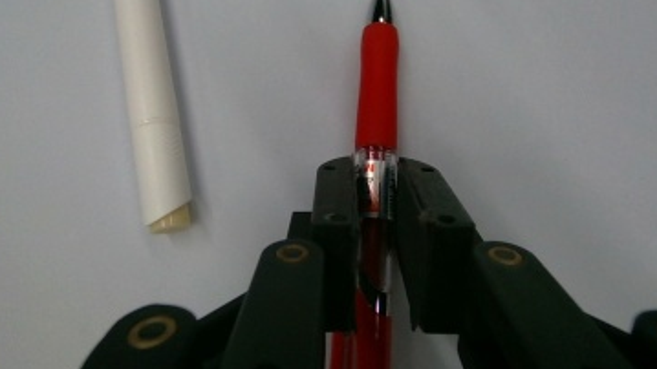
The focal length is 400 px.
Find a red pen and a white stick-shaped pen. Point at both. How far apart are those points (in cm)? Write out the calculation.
Red pen: pixel (359, 360), depth ≈ 8.2 cm
White stick-shaped pen: pixel (158, 145), depth ≈ 10.7 cm
Gap across the image ≈ 7.0 cm
Depth gap = 10.7 − 8.2 = 2.5 cm
Straight-line distance = √(gap across the image² + depth gap²) = √(7.0² + 2.5²) = 7.4 cm
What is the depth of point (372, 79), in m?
0.114
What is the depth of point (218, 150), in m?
0.115
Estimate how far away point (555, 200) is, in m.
0.114
